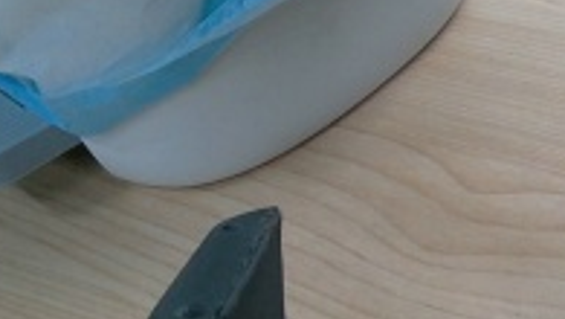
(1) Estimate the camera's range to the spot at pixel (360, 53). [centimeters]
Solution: The depth is 20.5 centimeters.
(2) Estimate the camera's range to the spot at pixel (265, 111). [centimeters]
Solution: The depth is 19.5 centimeters.
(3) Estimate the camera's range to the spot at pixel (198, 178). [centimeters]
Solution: The depth is 20.5 centimeters.
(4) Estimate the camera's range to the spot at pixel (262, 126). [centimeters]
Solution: The depth is 19.7 centimeters.
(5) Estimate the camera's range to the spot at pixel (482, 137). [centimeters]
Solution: The depth is 19.5 centimeters.
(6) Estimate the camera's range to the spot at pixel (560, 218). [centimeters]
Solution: The depth is 16.4 centimeters.
